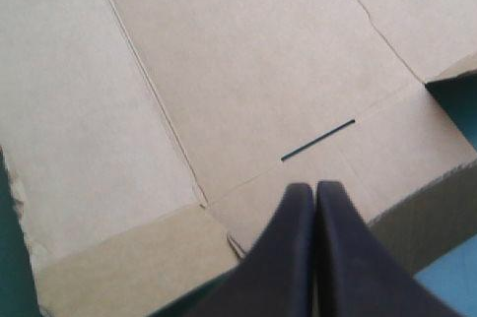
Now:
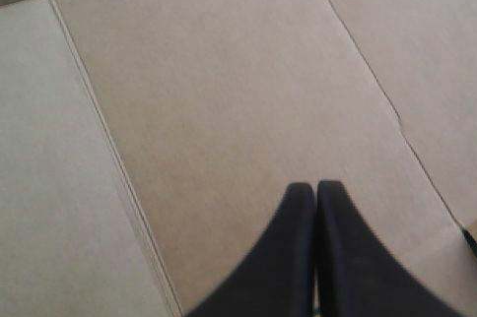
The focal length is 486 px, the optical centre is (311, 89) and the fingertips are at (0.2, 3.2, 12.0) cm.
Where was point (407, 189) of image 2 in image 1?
[377, 59]
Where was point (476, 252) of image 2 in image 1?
[437, 98]
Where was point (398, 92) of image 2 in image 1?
out of view
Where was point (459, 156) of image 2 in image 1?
[418, 34]
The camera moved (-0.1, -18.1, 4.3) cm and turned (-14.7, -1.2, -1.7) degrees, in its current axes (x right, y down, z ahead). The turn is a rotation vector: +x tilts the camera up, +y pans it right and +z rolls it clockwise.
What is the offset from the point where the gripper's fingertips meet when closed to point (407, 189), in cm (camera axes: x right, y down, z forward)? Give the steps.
Same point in image 1: (377, 59)
Lens distortion: small
Without the rotation = (377, 59) rotated by (14.7, 1.2, 1.7) degrees = (394, -69)
Shift in y = -69 - 189 = -258 px
Pixels from centre = -69 - 89 = -158 px
Depth = (focal length × move down - pixels from centre × move ahead) / shift = (486 × (-18.1) - (-158) × 4.3) / (-258) = (-8796.6 - (-679.4)) / (-258) = -8117.2 / (-258) = 31.5 cm
Right of the camera = (x - centre x) × depth / focal length = (407 - 311) × 31.5 / 486 = 6.2 cm
Down from the camera = (y - centre y) × depth / focal length = (189 - 89) × 31.5 / 486 = 6.5 cm
From the fingertips = (right, down, depth) - fingertips = (6.2, 6.5, 31.5) - (0.2, 3.2, 12.0) = (6.0, 3.3, 19.5) cm
Between the fingers? no
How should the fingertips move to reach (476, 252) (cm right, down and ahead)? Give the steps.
Same point in image 1: (437, 98)
Lens distortion: small
Without the rotation = (437, 98) rotated by (14.7, 1.2, 1.7) degrees = (453, -25)
Shift in y = -25 - 252 = -277 px
Pixels from centre = -25 - 89 = -114 px
Depth = (focal length × move down - pixels from centre × move ahead) / shift = (486 × (-18.1) - (-114) × 4.3) / (-277) = (-8796.6 - (-490.2)) / (-277) = -8306.4 / (-277) = 30.0 cm
Right of the camera = (x - centre x) × depth / focal length = (476 - 311) × 30.0 / 486 = 10.2 cm
Down from the camera = (y - centre y) × depth / focal length = (252 - 89) × 30.0 / 486 = 10.1 cm
From the fingertips = (right, down, depth) - fingertips = (10.2, 10.1, 30.0) - (0.2, 3.2, 12.0) = (10.0, 6.9, 18.0) cm
Between the fingers? no
